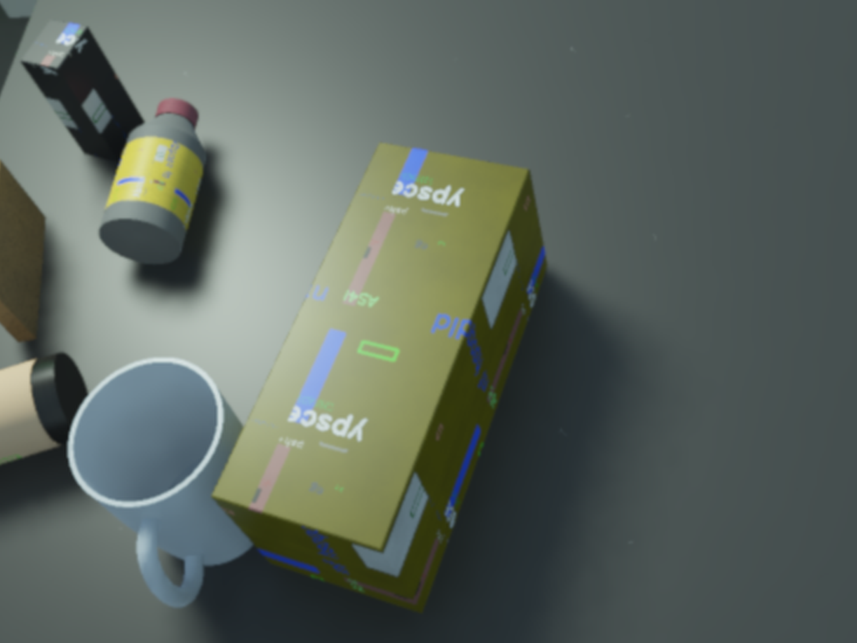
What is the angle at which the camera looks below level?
58 degrees

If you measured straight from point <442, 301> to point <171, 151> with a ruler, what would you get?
26.6 centimeters

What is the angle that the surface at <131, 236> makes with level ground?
90 degrees

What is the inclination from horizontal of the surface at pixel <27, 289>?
90 degrees

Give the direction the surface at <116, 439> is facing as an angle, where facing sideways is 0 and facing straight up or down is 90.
2 degrees

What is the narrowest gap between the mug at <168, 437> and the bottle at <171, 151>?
14.1 centimeters

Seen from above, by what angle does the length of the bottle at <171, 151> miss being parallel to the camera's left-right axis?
83 degrees

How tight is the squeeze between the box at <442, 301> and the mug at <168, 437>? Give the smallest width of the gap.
0.5 centimeters

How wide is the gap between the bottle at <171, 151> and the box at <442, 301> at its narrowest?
14.3 centimeters

